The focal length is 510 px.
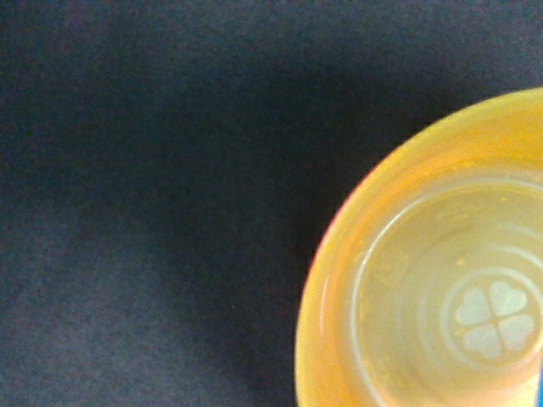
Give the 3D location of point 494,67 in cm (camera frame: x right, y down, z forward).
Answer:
(7.0, -4.3, 16.4)

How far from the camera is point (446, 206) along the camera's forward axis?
15.6 cm

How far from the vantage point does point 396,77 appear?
165mm

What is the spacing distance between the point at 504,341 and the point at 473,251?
0.095 ft

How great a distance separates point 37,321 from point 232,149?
0.084m

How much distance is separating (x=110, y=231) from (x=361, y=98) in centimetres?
9.1

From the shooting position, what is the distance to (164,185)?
0.166m

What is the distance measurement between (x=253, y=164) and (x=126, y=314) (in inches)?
2.50

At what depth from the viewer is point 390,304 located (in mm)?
157

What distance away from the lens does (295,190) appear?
6.53 inches

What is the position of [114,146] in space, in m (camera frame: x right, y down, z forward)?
(-0.051, -0.019, 0.166)

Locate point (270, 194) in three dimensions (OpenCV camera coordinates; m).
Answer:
(-0.001, -0.003, 0.166)

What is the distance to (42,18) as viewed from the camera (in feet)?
0.543

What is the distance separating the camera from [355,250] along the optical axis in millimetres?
153

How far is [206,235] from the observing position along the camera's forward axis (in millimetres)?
167

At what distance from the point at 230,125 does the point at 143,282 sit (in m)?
0.058

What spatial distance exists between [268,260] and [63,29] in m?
0.099

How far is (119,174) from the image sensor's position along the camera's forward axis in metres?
0.166
